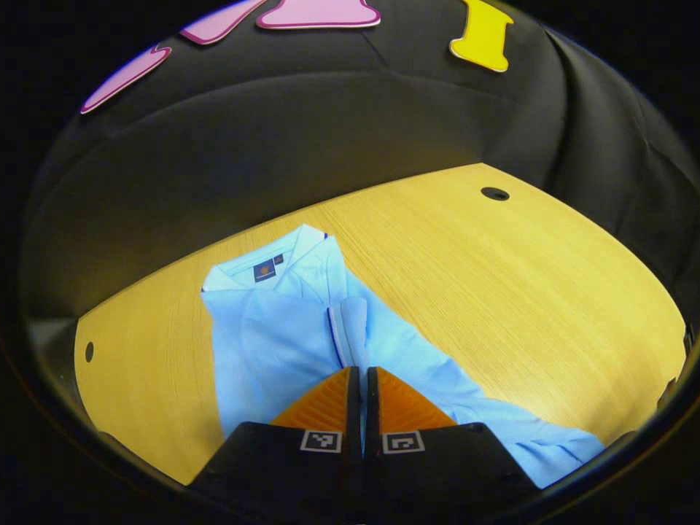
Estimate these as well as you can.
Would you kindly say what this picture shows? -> The picture shows a gripper with orange fingers over a light blue collared shirt on a wooden table.
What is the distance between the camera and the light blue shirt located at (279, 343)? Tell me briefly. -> The depth is 18.3 cm.
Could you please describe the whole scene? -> A light blue collared shirt lies partly folded on a wooden table, with a dark label visible inside its collar. A gripper with orange fingers and black mounts carrying small square markers reaches in from the bottom of the view. Behind the table is a dark covering with pink and yellow shapes along the top, all seen through a wide, rounded lens.
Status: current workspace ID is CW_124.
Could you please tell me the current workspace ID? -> The current workspace ID is CW_124.
